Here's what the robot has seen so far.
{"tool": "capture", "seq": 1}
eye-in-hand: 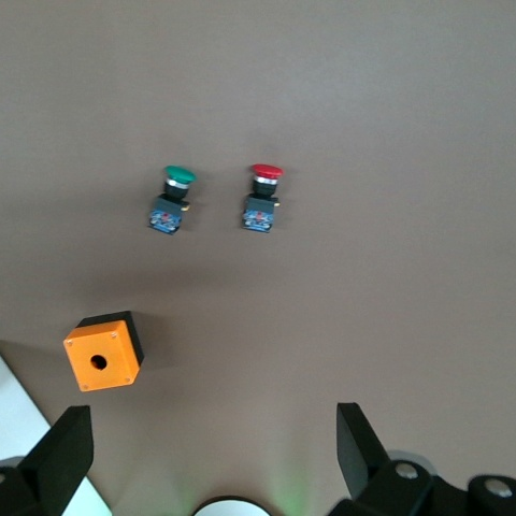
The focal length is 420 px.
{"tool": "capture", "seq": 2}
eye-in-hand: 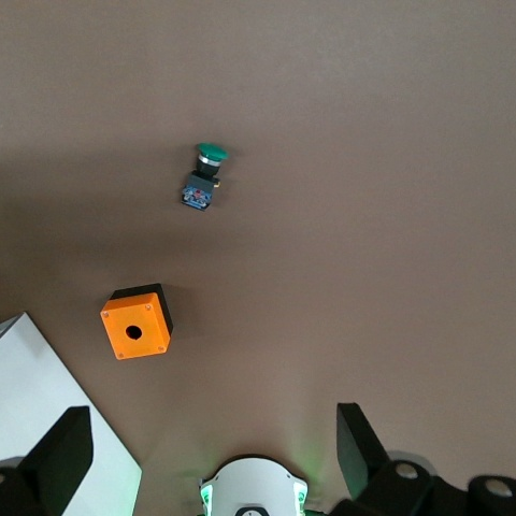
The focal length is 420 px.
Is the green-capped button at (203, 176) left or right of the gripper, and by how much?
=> 1.3 in left
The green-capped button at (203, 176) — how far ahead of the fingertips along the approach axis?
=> ~14.9 in
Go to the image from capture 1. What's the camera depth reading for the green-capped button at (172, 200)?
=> ~20.2 in
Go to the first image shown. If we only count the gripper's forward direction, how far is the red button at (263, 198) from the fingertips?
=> ~14.2 in
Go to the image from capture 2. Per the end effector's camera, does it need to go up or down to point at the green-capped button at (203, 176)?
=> Up
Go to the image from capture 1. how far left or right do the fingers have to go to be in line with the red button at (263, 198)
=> 1.6 in right
